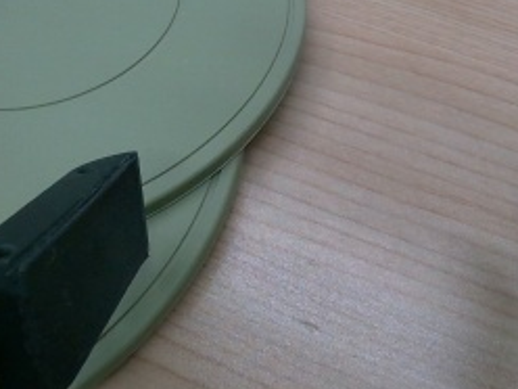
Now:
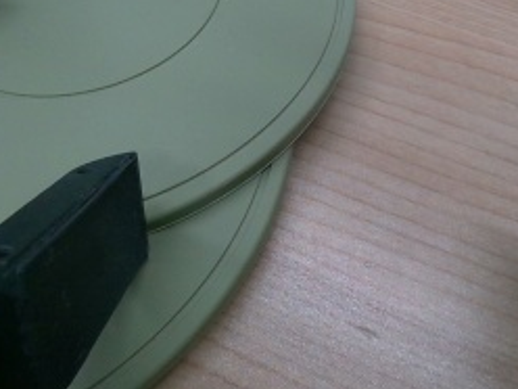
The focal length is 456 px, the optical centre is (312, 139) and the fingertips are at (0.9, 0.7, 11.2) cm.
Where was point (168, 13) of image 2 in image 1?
[125, 27]
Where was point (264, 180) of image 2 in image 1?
[214, 184]
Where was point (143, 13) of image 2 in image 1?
[101, 27]
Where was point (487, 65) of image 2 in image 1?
[433, 72]
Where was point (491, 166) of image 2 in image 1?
[433, 167]
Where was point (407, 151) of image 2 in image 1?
[354, 155]
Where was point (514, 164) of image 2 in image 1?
[454, 165]
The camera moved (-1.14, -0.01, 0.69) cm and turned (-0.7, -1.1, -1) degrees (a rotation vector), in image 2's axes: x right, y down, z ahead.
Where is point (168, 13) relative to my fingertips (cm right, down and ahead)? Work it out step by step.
In image 1: (125, 27)
Lens distortion: small
Corrected for the turn = (125, 27) rotated by (0.7, 1.1, 1) degrees = (137, 19)
Shift in x = 137 - 168 = -31 px
Pixels from centre = 137 - 312 = -175 px
Depth = (focal length × move right - pixels from centre × move ahead) / shift = (456 × (-1.14) - (-175) × 0.69) / (-31) = (-519.84 - (-120.75)) / (-31) = -399.09 / (-31) = 12.9 cm
Right of the camera = (x - centre x) × depth / focal length = (168 - 312) × 12.9 / 456 = -4.1 cm
Down from the camera = (y - centre y) × depth / focal length = (13 - 139) × 12.9 / 456 = -3.6 cm
Offset = (right, down, depth) - fingertips = (-4.1, -3.6, 12.9) - (0.9, 0.7, 11.2) = (-5.0, -4.3, 1.7) cm
If I closed now, would that point be between the fingertips? no
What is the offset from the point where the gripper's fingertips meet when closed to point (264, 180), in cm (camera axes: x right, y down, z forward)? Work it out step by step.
In image 1: (214, 184)
Lens distortion: small
Corrected for the turn = (214, 184) rotated by (0.7, 1.1, 1) degrees = (223, 177)
Shift in x = 223 - 264 = -41 px
Pixels from centre = 223 - 312 = -89 px
Depth = (focal length × move right - pixels from centre × move ahead) / shift = (456 × (-1.14) - (-89) × 0.69) / (-41) = (-519.84 - (-61.41)) / (-41) = -458.43 / (-41) = 11.2 cm
Right of the camera = (x - centre x) × depth / focal length = (264 - 312) × 11.2 / 456 = -1.2 cm
Down from the camera = (y - centre y) × depth / focal length = (180 - 139) × 11.2 / 456 = 1.0 cm
Offset = (right, down, depth) - fingertips = (-1.2, 1.0, 11.2) - (0.9, 0.7, 11.2) = (-2.1, 0.3, 0.0) cm
If I closed now, would that point be between the fingertips? maybe
